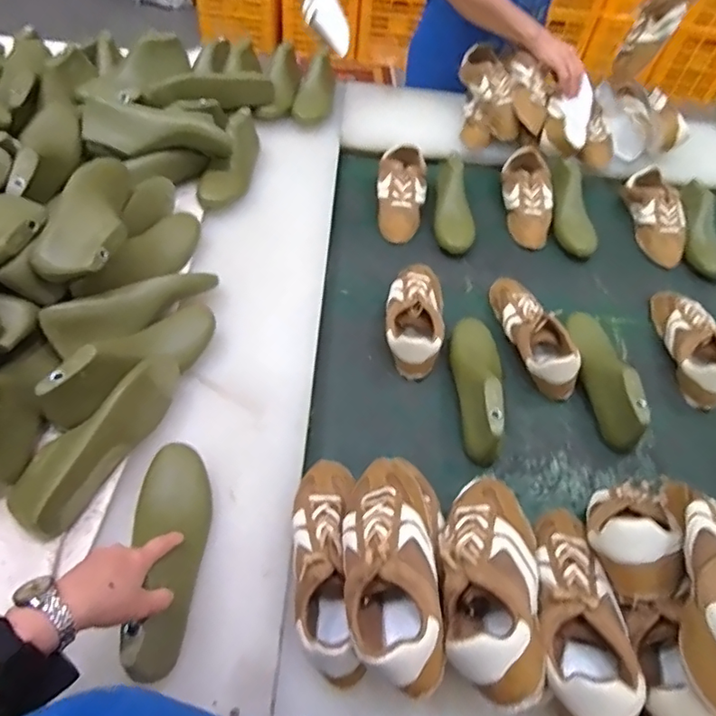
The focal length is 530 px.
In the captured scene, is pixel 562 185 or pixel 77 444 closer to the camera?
pixel 77 444

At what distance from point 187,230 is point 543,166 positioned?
0.747 m

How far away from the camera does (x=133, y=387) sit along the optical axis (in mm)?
658

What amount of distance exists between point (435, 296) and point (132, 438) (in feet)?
1.756

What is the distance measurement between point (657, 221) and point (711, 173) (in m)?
0.363

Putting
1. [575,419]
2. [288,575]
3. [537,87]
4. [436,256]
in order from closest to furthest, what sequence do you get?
[288,575], [575,419], [436,256], [537,87]

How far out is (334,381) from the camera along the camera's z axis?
2.790 ft

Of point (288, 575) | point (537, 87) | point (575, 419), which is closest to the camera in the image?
point (288, 575)

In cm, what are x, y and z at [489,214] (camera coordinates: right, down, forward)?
(28.0, -30.5, 113.3)

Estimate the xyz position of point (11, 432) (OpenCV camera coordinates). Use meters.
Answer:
(-0.423, 0.091, 0.651)

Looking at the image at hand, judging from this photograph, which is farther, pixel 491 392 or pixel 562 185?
pixel 562 185

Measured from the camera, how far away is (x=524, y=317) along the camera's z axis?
2.916 ft

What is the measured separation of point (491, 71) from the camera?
3.905 ft

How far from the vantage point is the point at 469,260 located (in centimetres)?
104.2

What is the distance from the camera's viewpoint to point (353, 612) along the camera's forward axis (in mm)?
501

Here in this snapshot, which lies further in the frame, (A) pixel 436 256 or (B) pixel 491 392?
(A) pixel 436 256

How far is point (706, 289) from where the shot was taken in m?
1.054

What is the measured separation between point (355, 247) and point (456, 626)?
69.3cm

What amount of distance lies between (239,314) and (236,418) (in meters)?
0.189

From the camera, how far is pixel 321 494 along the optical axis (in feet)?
2.063

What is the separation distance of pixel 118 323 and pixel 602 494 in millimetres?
690

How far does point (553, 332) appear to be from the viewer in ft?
2.971

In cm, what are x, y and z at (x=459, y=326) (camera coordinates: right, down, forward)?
(16.7, -5.1, 87.6)
